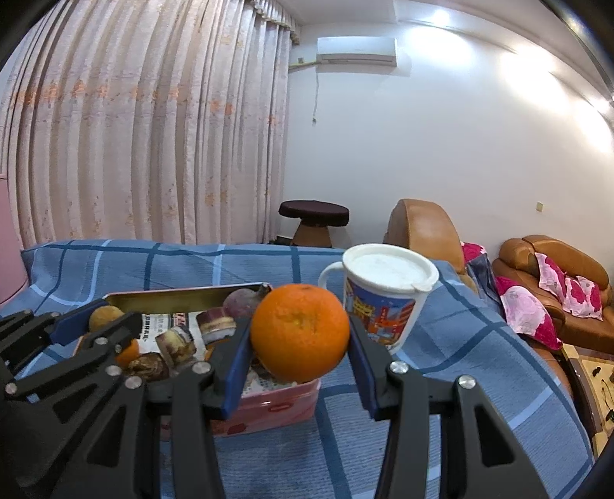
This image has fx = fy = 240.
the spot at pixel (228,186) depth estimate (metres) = 1.8
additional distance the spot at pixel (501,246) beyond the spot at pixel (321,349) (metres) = 1.7
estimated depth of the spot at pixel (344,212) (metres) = 2.0
